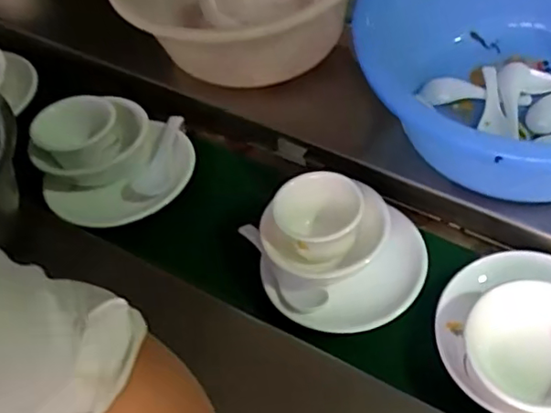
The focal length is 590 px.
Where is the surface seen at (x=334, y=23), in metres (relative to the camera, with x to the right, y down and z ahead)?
(0.063, -0.187, 0.621)

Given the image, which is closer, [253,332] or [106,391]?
[106,391]

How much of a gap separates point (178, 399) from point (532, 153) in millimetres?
301

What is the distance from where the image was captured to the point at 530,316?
434 millimetres

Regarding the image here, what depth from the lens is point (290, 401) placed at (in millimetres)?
438

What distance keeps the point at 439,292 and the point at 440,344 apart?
47 mm

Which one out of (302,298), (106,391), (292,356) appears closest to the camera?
(106,391)

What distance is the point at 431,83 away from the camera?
0.618 meters

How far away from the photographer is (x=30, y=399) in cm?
26.6

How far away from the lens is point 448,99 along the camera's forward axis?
0.609 m

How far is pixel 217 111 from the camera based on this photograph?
66.8 centimetres

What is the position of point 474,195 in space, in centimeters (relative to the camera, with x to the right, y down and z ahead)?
(18.6, -1.1, 53.2)

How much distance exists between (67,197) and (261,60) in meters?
0.235

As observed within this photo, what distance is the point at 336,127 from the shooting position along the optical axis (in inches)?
23.89

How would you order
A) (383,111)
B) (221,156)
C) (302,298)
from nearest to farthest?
(302,298) < (383,111) < (221,156)

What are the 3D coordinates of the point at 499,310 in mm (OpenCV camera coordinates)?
(177, 82, 444)

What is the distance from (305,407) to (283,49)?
353 millimetres

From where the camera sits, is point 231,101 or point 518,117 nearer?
point 518,117

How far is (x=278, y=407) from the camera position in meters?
0.437

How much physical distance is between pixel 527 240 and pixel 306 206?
207 millimetres

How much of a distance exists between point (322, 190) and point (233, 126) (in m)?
0.179

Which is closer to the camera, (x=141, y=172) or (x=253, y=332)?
(x=253, y=332)

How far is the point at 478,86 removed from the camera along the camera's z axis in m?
0.598
